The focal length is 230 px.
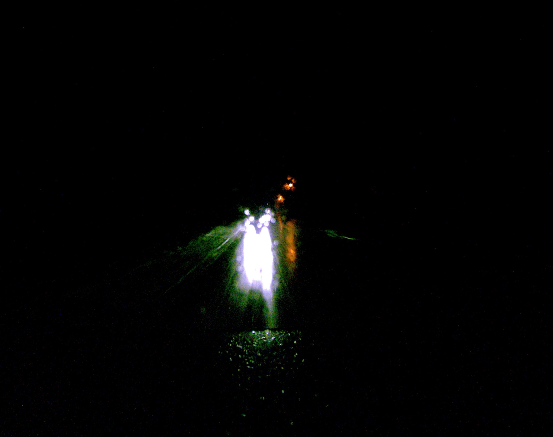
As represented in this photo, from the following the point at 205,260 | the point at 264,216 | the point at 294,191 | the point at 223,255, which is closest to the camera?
the point at 205,260

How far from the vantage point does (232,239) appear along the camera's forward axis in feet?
45.1

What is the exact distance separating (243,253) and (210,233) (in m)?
7.01

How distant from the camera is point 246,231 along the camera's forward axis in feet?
61.4

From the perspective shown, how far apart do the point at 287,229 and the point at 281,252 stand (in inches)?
454

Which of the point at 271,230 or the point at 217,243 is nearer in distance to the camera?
the point at 217,243

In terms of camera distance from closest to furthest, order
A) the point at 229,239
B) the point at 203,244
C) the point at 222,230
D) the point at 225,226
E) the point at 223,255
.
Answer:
the point at 223,255 → the point at 203,244 → the point at 229,239 → the point at 222,230 → the point at 225,226

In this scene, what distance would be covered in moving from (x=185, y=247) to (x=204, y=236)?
3.90 metres

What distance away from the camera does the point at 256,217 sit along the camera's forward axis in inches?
1013

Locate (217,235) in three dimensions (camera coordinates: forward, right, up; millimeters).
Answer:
(15064, -3886, -1149)

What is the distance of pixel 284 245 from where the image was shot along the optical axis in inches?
439

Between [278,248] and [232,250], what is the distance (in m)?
2.05

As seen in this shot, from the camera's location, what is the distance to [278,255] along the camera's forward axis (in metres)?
8.73

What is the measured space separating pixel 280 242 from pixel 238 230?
24.3 feet

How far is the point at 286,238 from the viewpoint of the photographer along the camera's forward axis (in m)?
14.1

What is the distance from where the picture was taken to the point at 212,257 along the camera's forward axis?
8484mm

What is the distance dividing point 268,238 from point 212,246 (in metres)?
4.41

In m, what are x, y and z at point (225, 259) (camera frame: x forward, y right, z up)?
(8.20, -1.84, -1.46)

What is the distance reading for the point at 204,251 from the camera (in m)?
9.17

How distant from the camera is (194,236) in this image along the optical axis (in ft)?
45.9

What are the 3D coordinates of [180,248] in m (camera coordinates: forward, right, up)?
(9.32, -3.99, -1.25)

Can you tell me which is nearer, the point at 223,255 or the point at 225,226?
the point at 223,255
